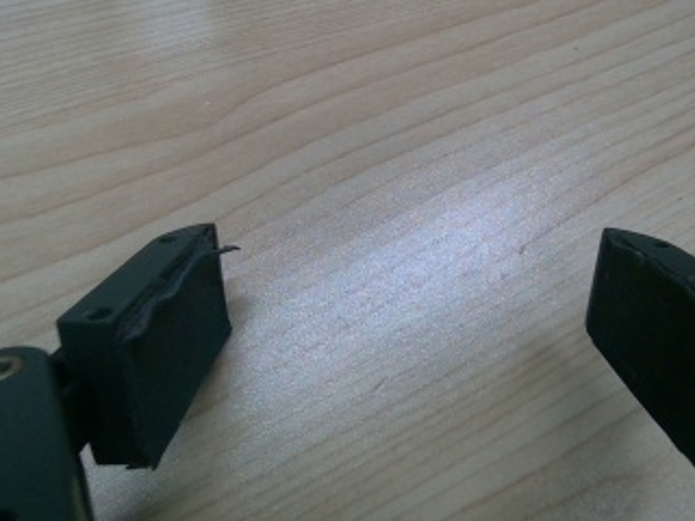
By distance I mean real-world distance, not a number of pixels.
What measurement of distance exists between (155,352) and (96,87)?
0.307ft

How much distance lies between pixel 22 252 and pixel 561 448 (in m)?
0.125

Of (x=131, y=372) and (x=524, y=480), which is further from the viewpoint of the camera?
(x=524, y=480)

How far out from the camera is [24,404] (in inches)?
2.28

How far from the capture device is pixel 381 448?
3.72 inches

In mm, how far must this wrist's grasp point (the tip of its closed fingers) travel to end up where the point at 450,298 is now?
8

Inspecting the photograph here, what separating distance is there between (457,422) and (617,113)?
0.358 ft

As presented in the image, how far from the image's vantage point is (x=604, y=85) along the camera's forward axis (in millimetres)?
146

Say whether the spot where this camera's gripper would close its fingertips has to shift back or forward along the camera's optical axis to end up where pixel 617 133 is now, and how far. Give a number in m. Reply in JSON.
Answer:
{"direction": "forward", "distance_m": 0.025}

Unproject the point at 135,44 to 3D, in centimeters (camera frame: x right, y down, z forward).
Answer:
(-6.0, -6.2, 13.7)

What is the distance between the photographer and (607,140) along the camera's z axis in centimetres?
13.5

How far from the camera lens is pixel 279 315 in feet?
0.346

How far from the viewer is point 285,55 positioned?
0.460 feet

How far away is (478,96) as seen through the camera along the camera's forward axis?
0.139 metres

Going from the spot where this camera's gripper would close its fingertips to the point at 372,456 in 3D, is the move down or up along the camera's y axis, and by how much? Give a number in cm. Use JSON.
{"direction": "down", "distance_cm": 3.3}

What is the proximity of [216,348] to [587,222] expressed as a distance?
0.098 metres

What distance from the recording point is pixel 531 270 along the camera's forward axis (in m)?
0.114

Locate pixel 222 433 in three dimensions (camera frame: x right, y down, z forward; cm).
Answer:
(-2.4, 3.4, 9.4)

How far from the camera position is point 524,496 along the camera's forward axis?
9.2 cm

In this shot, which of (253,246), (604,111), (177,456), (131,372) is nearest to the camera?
(131,372)

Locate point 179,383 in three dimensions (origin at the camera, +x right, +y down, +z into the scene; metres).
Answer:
(-0.027, 0.019, 0.076)

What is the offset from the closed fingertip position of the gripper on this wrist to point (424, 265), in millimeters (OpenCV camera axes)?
(1, -5, 2)

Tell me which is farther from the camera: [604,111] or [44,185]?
[604,111]

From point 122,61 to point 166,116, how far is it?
24 millimetres

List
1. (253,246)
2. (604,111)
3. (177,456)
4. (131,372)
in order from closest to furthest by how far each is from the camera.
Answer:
(131,372) → (177,456) → (253,246) → (604,111)

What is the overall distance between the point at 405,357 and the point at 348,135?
6.2cm

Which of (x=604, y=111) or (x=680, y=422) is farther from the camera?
(x=604, y=111)
